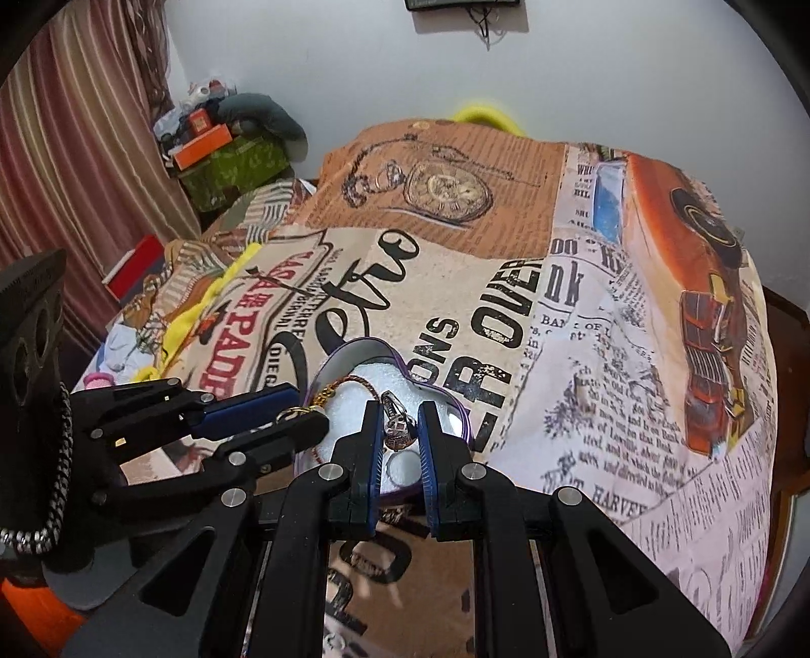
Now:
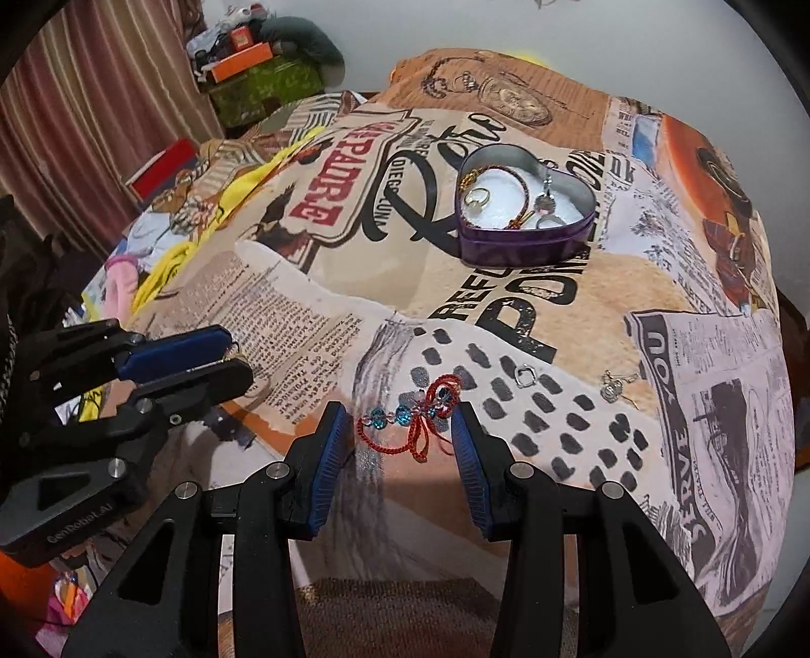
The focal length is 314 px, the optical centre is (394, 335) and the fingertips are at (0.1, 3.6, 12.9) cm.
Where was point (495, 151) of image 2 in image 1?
[353, 353]
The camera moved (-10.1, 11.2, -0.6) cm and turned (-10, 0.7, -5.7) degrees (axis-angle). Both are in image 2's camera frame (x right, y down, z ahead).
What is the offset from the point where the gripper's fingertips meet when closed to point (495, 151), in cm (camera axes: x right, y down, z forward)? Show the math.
Same point in image 1: (353, 353)
Lens distortion: too large to triangulate
Depth by eye ≈ 19.9 cm
Right of the camera ≈ 7.7 cm
Down from the camera ≈ -13.9 cm
Offset = (right, down, depth) − fingertips = (7.7, -13.9, 19.9) − (0.1, 3.6, 12.9) = (7.6, -17.5, 7.0) cm
Would closing now pinch that exact spot? no
